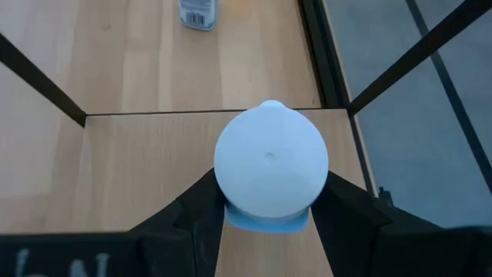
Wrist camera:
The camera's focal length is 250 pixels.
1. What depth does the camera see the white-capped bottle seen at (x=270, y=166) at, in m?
Roughly 0.082 meters from the viewpoint.
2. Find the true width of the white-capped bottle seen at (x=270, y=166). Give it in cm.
Around 3.8 centimeters across.
